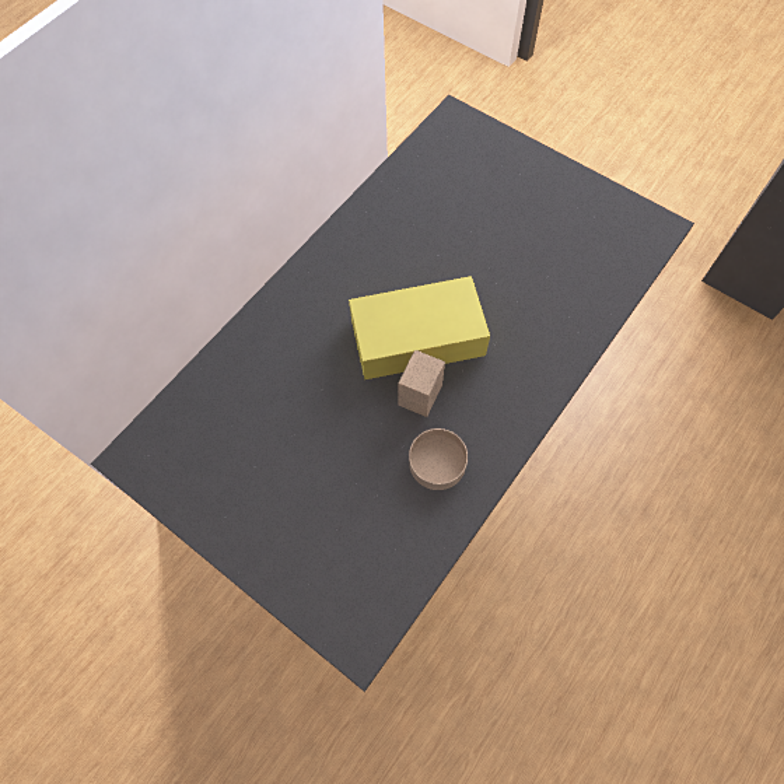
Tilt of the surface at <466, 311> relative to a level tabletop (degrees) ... 0°
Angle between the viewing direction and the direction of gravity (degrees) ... 24°
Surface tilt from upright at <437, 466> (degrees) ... 90°
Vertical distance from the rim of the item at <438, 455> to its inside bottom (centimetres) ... 2.4 cm
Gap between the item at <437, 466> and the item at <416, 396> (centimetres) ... 3.3 cm
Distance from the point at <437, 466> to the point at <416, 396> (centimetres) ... 11.1 cm
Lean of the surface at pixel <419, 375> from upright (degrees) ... 90°
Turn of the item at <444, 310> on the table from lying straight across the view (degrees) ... 12°
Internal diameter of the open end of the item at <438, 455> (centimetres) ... 8.4 cm
